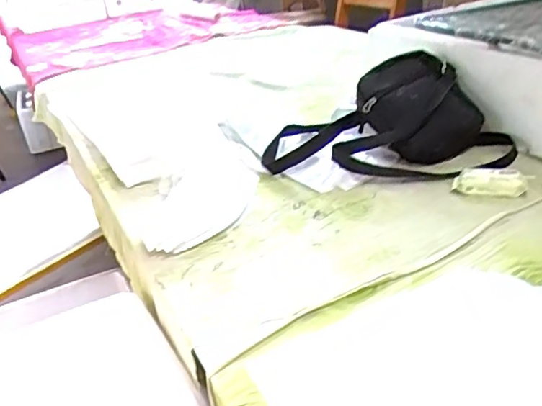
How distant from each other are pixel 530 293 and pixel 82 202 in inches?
48.87

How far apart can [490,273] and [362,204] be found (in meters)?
0.22

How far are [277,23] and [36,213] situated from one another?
91.8 cm

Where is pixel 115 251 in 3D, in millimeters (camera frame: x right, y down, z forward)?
(-279, 87, 983)

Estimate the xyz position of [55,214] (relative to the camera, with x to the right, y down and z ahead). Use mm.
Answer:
(-596, 31, 1515)

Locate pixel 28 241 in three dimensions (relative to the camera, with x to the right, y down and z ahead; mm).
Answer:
(-678, 108, 1530)

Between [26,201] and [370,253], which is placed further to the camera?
[26,201]

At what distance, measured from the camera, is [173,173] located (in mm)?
895

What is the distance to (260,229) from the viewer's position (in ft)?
2.41

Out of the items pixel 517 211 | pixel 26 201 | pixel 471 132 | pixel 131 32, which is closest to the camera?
pixel 517 211

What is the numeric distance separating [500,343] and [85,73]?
145.2 cm

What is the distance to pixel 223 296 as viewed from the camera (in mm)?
641

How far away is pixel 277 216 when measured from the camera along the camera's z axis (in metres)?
0.76

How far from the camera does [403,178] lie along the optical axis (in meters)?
0.80

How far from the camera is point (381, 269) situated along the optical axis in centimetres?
62.8

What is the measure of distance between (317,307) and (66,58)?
145.6 cm

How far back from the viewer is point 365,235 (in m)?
0.69

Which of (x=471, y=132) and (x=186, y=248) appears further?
(x=471, y=132)

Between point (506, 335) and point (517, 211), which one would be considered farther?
point (517, 211)

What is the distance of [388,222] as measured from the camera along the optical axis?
0.71 meters

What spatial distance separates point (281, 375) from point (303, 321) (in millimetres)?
69

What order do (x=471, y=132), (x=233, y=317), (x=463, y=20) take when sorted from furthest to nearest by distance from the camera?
(x=463, y=20), (x=471, y=132), (x=233, y=317)

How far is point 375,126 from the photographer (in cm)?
85.5
